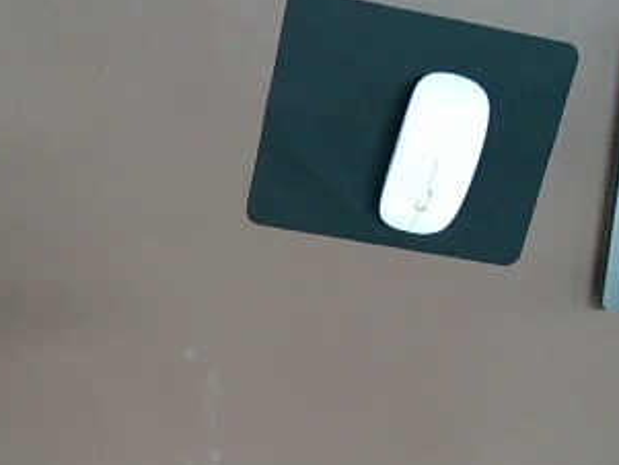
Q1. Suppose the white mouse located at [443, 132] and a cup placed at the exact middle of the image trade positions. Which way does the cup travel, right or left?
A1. right

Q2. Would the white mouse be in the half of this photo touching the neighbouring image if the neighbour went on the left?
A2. no

